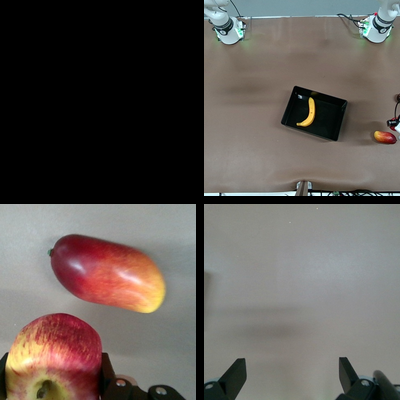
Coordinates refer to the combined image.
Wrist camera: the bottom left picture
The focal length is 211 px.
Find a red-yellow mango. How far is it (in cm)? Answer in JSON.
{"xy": [107, 273], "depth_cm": 19.2}
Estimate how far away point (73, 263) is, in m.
0.198
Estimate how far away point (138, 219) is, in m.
0.230
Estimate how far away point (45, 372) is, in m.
0.118
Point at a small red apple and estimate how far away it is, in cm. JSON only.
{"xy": [54, 364], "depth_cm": 11.7}
